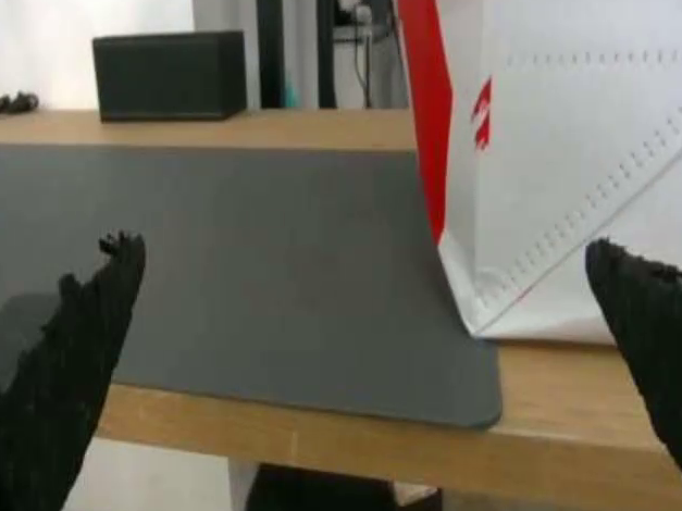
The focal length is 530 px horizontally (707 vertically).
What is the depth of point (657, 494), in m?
0.19
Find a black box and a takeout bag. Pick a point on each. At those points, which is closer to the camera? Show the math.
Black box: at (151, 76), depth ≈ 78.2 cm
Takeout bag: at (622, 27), depth ≈ 20.7 cm
Compare the depths: 20.7 < 78.2
Closer: takeout bag
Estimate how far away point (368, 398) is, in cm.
22.4
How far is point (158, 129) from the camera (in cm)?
74.5
